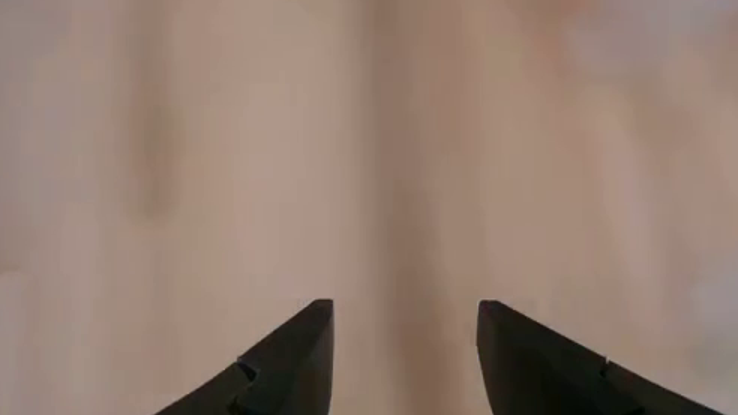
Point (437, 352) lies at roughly 23.3 centimeters from the camera.
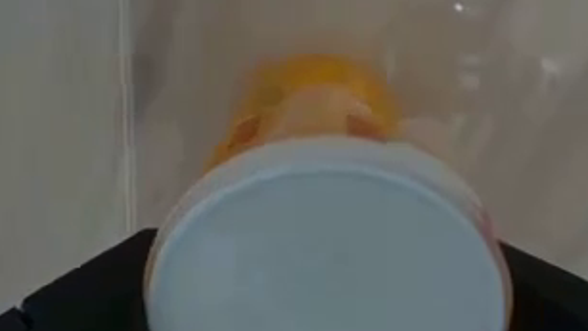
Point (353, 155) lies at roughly 7.3 centimeters from the camera.
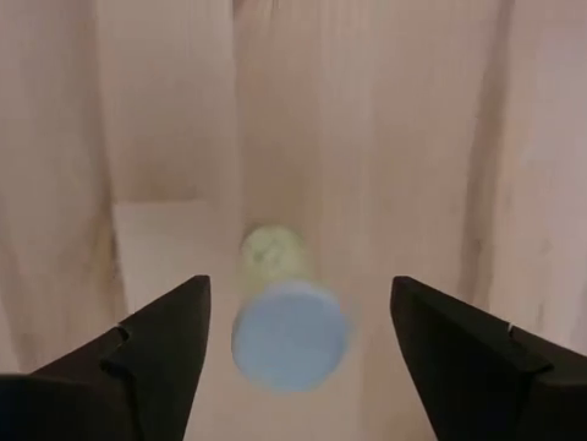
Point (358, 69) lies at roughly 12.5 centimeters from the camera.
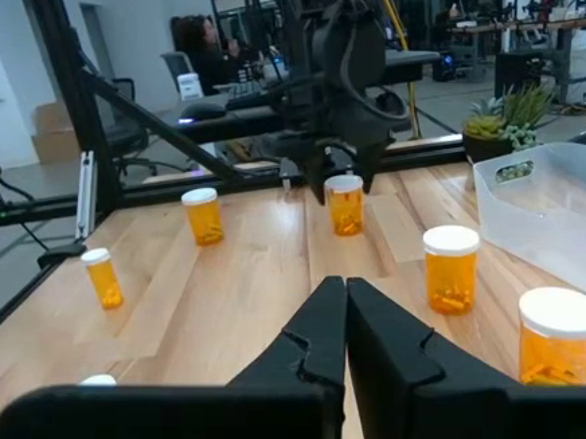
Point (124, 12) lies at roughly 474.7 centimeters from the camera.
